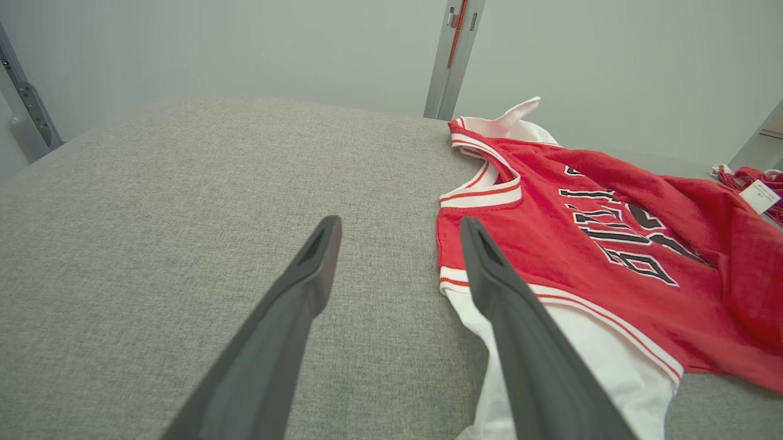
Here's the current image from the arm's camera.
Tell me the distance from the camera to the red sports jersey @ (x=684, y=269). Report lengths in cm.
24.3 centimeters

